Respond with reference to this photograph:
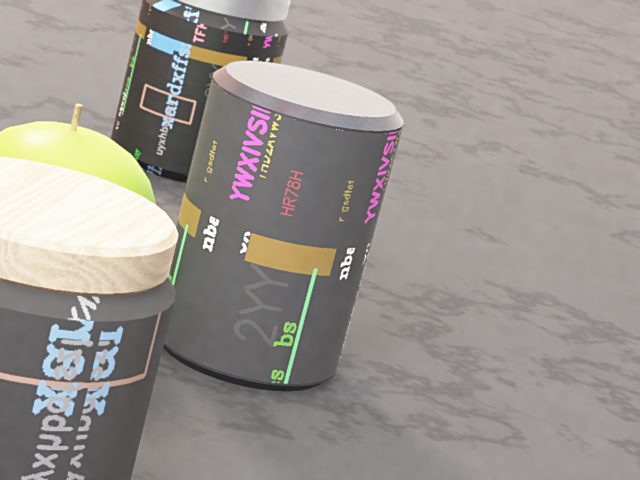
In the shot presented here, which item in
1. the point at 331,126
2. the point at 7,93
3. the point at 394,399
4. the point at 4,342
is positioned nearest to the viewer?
the point at 4,342

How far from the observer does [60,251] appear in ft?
1.861

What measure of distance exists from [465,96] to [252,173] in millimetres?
680

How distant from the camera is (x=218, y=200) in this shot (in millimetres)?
763

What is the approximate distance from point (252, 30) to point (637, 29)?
984mm

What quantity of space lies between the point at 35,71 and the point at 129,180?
42.1 centimetres

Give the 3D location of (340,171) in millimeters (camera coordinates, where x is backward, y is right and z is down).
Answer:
(-754, 7, -25)

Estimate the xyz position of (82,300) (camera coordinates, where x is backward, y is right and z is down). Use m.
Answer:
(-0.576, -0.066, 0.017)

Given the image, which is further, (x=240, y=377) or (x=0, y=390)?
(x=240, y=377)

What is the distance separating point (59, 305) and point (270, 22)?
0.466 meters

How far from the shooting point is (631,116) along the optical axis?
1503 millimetres

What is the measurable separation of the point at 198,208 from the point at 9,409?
0.683ft

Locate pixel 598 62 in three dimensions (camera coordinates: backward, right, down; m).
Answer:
(-1.695, 0.228, -0.145)

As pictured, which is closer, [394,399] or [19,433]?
[19,433]

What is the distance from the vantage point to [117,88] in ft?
3.886

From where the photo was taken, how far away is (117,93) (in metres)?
1.173

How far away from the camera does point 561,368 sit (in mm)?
896

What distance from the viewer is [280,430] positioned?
0.745 metres

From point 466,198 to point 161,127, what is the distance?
0.676 feet

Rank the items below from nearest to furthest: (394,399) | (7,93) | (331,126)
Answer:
1. (331,126)
2. (394,399)
3. (7,93)

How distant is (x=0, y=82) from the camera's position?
3.704ft

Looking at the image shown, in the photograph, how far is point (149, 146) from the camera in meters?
1.021
